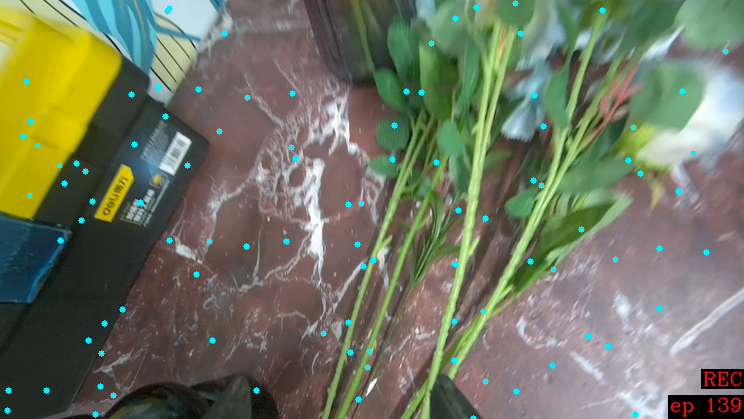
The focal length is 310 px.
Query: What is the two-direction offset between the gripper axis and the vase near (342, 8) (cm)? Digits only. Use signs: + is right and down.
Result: 0.3, -11.3
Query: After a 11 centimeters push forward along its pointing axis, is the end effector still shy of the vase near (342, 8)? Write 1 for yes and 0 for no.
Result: 1
